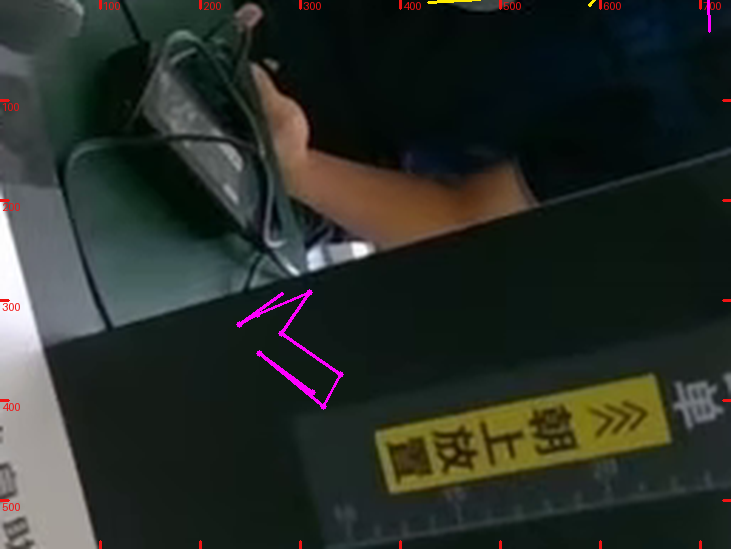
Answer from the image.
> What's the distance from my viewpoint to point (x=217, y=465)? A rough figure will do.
By my estimate, point (x=217, y=465) is 43 centimeters from the camera.
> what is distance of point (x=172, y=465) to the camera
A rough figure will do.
The distance from the camera to point (x=172, y=465) is 43 centimeters.
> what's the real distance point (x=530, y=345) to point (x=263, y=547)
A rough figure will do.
Measured point to point, point (x=530, y=345) and point (x=263, y=547) are 12 centimeters apart.
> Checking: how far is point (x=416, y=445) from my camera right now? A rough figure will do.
The camera is separated from point (x=416, y=445) by 40 centimeters.
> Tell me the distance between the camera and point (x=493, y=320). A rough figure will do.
Seen from the camera, point (x=493, y=320) lies at a depth of 39 centimeters.
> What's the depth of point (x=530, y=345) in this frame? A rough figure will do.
The estimated depth of point (x=530, y=345) from the camera is 39 centimeters.
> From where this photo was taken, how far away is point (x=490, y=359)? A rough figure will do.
Point (x=490, y=359) sits 39 centimeters from the camera.
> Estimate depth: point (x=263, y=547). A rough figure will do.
Point (x=263, y=547) appears at a camera distance of 42 centimeters.
